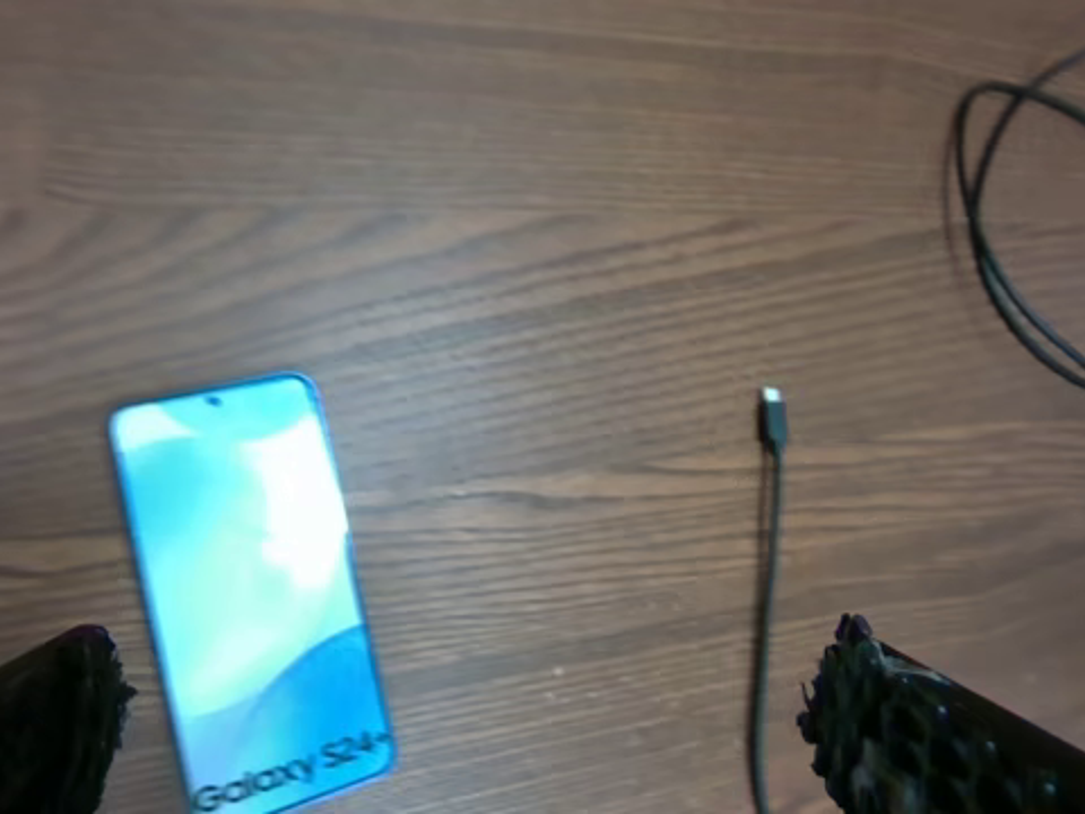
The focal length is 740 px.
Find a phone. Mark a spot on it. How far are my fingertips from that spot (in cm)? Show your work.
Where the fingertips would meet: pixel (473, 668), depth ≈ 9.5 cm
Phone: pixel (220, 451), depth ≈ 27.8 cm
Ahead = object depth - fingertip depth = 27.8 - 9.5 = 18.3 cm
Right of the fingertips ≈ -9.8 cm
Down from the fingertips ≈ -1.8 cm
Distance = sqrt(ahead^2 + right^2 + down^2) = sqrt(18.3^2 + (-9.8)^2 + (-1.8)^2) = 20.8 cm
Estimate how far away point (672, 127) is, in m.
0.376
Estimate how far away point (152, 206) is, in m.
0.291
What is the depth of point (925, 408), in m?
0.407
